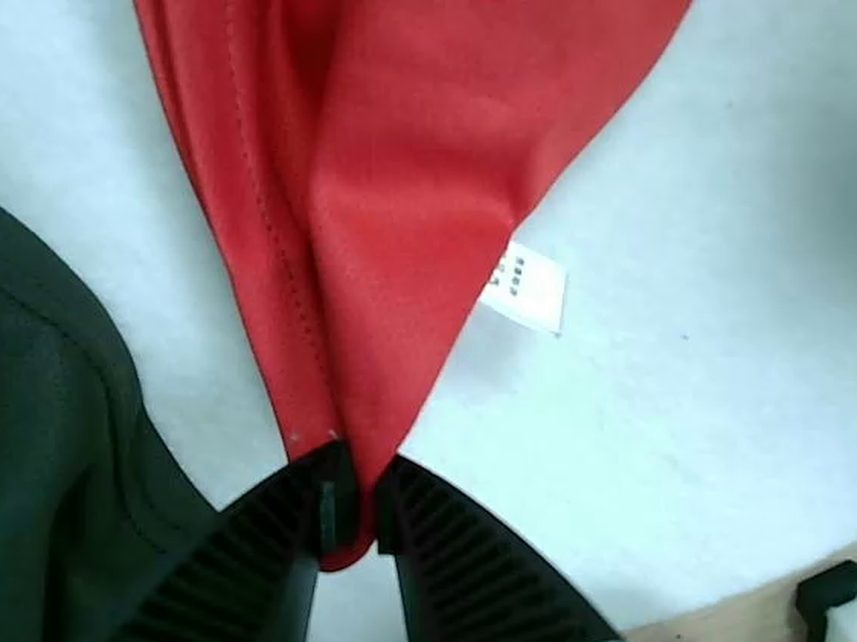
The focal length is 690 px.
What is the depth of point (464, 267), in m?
0.130
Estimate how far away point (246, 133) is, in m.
0.125
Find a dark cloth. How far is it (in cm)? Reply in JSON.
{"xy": [3, 459], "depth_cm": 12.3}
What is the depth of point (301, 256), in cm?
13.2
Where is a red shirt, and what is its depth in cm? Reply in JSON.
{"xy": [400, 153], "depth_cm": 12.2}
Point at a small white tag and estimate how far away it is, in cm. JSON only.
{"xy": [529, 288], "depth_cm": 14.1}
